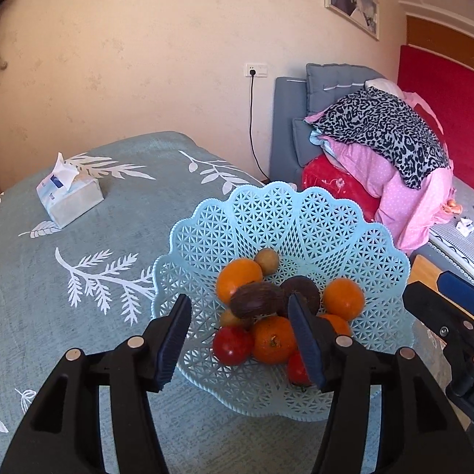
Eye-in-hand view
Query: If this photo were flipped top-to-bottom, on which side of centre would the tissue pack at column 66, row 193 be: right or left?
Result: Left
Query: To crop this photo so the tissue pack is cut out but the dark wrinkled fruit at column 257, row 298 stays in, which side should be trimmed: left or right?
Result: Left
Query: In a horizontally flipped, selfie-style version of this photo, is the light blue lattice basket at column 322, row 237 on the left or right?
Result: Left
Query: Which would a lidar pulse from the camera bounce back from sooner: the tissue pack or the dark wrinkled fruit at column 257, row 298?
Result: The dark wrinkled fruit
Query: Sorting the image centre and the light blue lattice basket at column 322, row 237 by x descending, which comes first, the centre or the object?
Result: The object
